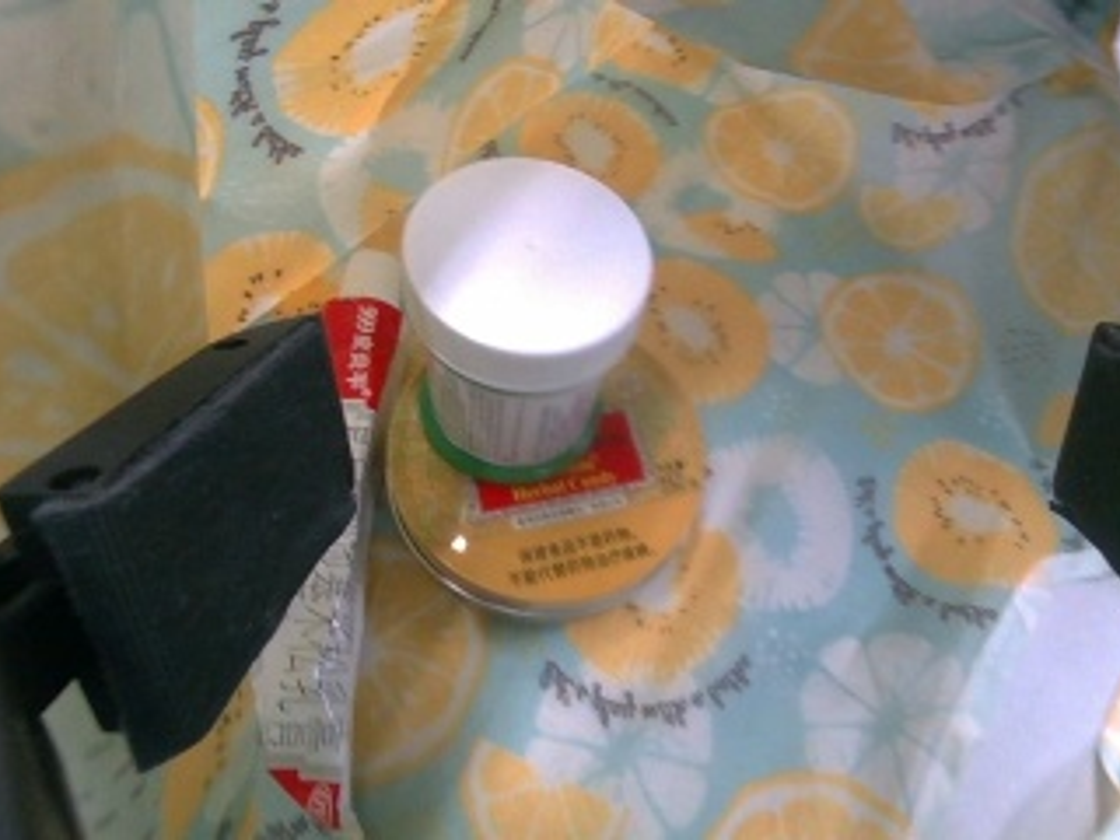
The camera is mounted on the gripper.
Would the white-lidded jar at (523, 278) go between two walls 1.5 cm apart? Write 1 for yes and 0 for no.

0

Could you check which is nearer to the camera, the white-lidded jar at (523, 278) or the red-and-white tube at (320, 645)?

the white-lidded jar

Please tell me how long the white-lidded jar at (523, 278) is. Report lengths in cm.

~6.0 cm

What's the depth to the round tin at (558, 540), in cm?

~15.8 cm

